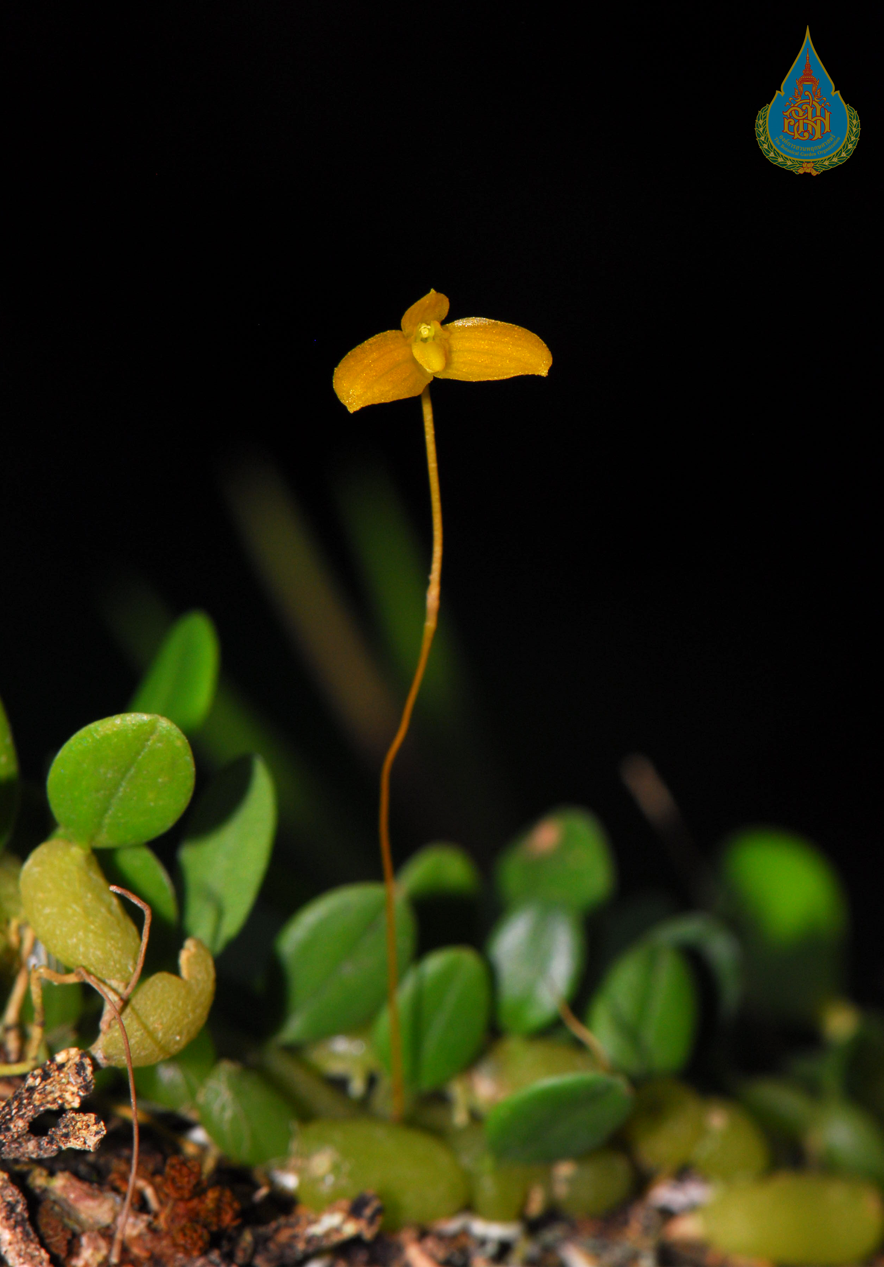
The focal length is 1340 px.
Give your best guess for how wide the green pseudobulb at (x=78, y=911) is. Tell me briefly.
Close to 0.5 cm.
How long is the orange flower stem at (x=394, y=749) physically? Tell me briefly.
It's about 5.0 cm long.
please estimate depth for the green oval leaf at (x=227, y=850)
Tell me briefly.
9.9 cm from the camera.
